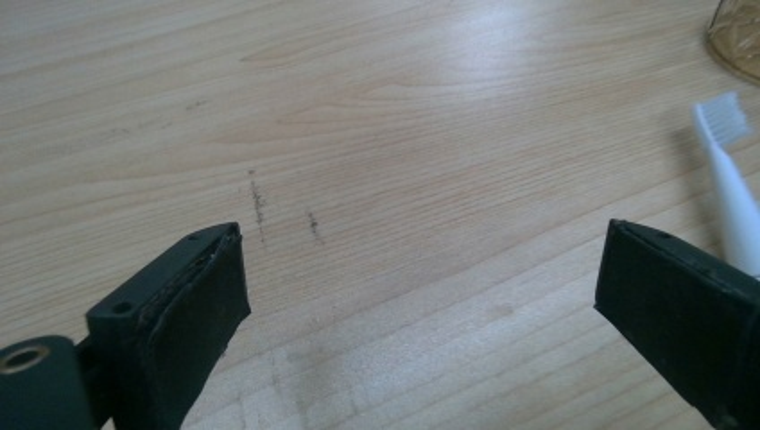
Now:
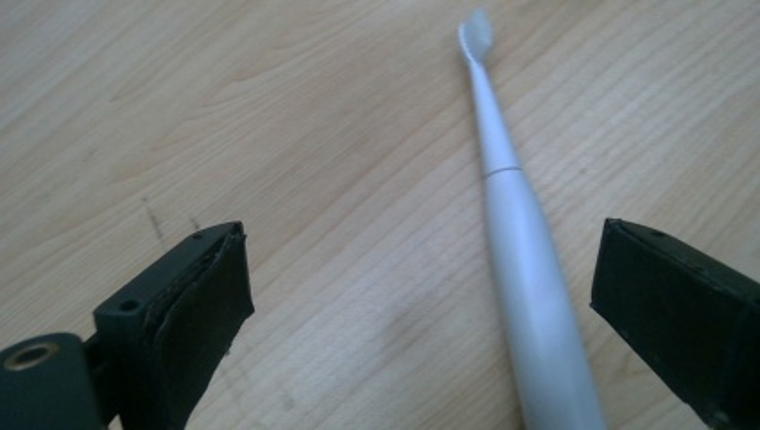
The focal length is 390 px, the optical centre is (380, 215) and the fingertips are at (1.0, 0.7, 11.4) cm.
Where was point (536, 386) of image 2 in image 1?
out of view
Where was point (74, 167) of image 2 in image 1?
[172, 112]
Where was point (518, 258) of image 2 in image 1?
out of view
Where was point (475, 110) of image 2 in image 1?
[713, 194]
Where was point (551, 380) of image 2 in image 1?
out of view
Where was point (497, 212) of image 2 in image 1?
out of view
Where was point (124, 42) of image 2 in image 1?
[273, 12]
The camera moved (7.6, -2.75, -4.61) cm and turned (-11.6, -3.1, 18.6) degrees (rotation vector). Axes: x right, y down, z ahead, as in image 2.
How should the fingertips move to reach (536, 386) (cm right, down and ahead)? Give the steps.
Same point in image 1: out of view, so can't triangulate
Depth: about 13.3 cm
Right of the camera = (x - centre x) * depth / focal length = (536 - 380) * 13.3 / 390 = 5.3 cm
Down from the camera = (y - centre y) * depth / focal length = (386 - 215) * 13.3 / 390 = 5.8 cm
From the fingertips = (right, down, depth) - fingertips = (5.3, 5.8, 13.3) - (1.0, 0.7, 11.4) = (4.3, 5.1, 1.9) cm
Between the fingers? no
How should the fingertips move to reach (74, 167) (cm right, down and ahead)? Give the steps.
Same point in image 1: (172, 112)
Lens distortion: small
Without the rotation = (172, 112) rotated by (11.6, 3.1, -18.6) degrees = (152, 101)
Shift in x = 152 - 74 = 78 px
Pixels from centre = 152 - 380 = -228 px
Depth = (focal length * move right - pixels from centre * move ahead) / shift = (390 * 7.6 - (-228) * (-4.61)) / 78 = (2964 - 1051.08) / 78 = 1912.92 / 78 = 24.5 cm
Right of the camera: about -19.4 cm
Down from the camera: about -3.0 cm
From the fingertips = (right, down, depth) - fingertips = (-19.4, -3.0, 24.5) - (1.0, 0.7, 11.4) = (-20.4, -3.7, 13.1) cm
Between the fingers? no
